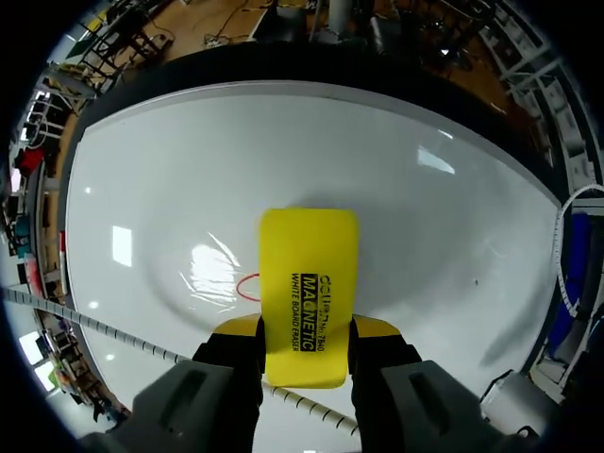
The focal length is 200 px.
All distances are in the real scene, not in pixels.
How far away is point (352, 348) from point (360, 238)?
0.231ft

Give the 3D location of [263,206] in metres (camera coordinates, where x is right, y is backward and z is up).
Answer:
(-0.029, -0.129, 0.017)

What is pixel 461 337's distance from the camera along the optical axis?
0.130 m

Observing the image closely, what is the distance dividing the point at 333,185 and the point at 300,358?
10.9 centimetres

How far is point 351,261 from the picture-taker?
0.321ft

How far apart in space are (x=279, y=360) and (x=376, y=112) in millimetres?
179

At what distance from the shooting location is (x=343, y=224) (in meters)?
0.099

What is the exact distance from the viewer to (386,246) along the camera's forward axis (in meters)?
0.129

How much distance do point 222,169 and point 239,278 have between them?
0.260ft

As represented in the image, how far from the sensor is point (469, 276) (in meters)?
0.128

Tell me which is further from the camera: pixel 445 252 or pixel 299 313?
pixel 445 252

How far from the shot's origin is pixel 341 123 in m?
0.126

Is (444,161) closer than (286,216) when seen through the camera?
No

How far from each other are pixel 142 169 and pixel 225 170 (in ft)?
0.310

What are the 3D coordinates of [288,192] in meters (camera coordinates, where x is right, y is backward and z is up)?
(-0.012, -0.129, 0.026)

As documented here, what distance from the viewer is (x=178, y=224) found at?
132mm

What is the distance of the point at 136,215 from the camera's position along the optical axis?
133mm

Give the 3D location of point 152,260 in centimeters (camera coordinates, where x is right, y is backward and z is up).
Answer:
(-13.5, -13.4, -2.5)

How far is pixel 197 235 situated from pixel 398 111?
7.13 inches

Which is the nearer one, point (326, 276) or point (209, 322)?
point (326, 276)

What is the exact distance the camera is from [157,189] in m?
0.131
